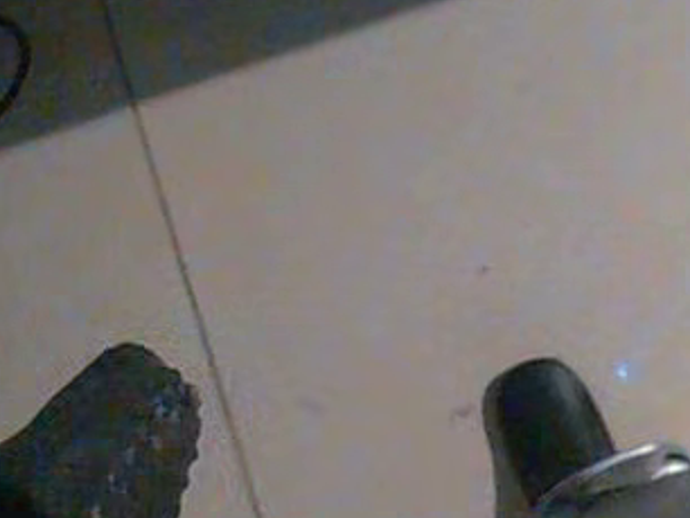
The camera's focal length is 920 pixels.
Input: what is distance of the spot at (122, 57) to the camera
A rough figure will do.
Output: Maybe 68 cm.
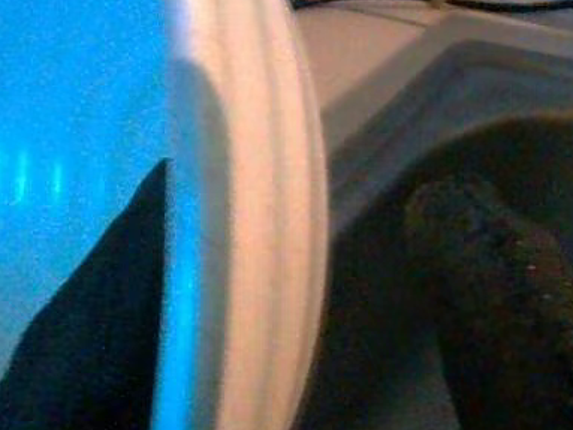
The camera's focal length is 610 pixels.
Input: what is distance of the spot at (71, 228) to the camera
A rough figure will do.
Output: Maybe 17 cm.
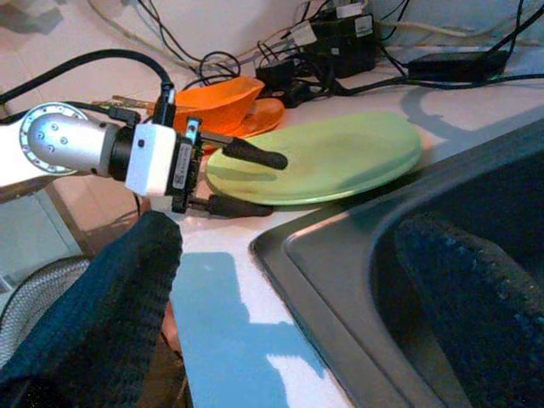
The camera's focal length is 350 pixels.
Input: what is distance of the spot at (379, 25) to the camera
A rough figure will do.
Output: Maybe 70 cm.
